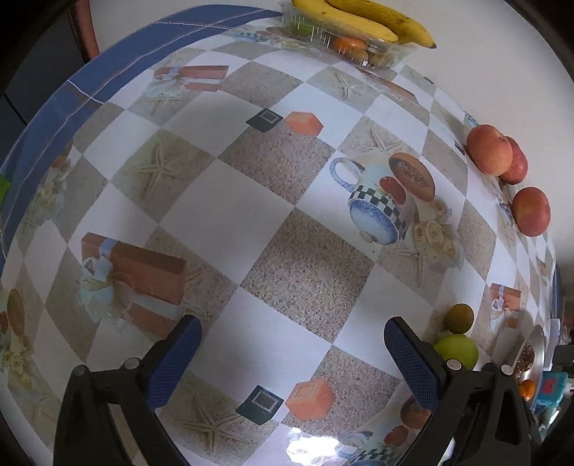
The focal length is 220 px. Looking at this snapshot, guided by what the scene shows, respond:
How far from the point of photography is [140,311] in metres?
0.11

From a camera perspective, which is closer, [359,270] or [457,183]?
[359,270]

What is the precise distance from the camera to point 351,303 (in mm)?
134

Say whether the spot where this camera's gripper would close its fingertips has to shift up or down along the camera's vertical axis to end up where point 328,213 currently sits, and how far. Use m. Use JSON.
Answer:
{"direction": "up", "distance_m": 0.060}

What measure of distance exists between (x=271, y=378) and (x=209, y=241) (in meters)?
0.09

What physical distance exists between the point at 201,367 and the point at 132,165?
152 mm

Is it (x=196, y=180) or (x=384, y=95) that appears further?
(x=384, y=95)

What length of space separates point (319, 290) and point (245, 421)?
97mm

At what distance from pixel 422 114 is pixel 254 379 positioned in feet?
1.04

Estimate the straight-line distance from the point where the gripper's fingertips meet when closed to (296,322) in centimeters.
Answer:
0.9

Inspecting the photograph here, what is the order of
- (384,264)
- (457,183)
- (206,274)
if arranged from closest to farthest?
(206,274) < (384,264) < (457,183)

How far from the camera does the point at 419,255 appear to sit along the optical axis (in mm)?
151

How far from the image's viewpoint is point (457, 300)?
0.491ft

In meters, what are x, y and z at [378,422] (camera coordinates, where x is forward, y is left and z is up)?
(0.116, -0.065, -0.125)

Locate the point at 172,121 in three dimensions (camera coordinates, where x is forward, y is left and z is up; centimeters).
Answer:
(14.0, 9.9, 10.9)

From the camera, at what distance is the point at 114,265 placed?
0.365ft

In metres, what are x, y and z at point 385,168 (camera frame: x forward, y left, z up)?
(0.161, -0.079, 0.069)

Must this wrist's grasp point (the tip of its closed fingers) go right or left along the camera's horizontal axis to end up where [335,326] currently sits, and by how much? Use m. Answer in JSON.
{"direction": "right", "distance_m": 0.028}

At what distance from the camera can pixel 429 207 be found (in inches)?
6.35

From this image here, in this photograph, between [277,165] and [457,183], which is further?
[457,183]

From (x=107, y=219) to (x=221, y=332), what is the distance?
114mm

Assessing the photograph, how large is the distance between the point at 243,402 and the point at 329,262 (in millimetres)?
103

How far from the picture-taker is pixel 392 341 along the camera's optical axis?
100 millimetres

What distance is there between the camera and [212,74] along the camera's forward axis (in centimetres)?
15.7

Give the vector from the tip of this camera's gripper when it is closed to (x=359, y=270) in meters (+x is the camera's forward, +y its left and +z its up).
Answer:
(0.009, -0.045, 0.022)

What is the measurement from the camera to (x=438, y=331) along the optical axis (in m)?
0.14

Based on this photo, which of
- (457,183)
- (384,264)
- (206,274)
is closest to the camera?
(206,274)
